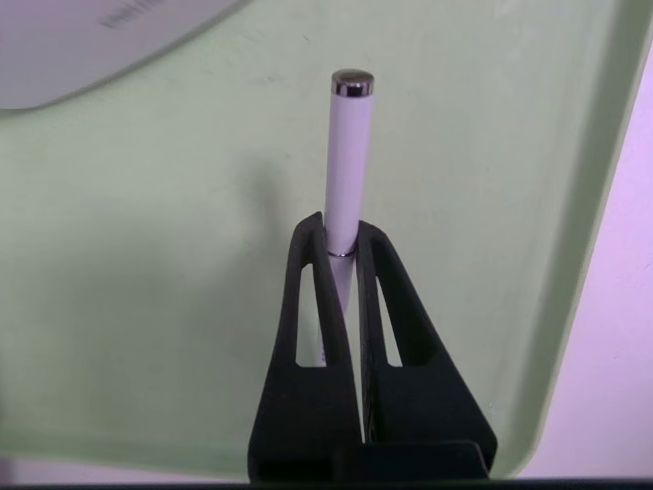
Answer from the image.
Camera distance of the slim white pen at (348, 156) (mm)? 111 mm
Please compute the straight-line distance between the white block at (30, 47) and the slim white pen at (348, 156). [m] 0.093 m
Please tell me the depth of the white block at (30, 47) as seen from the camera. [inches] 4.6 in
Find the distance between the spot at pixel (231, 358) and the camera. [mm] 180 mm
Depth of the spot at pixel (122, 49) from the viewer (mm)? 136 mm
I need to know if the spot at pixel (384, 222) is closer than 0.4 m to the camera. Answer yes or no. yes
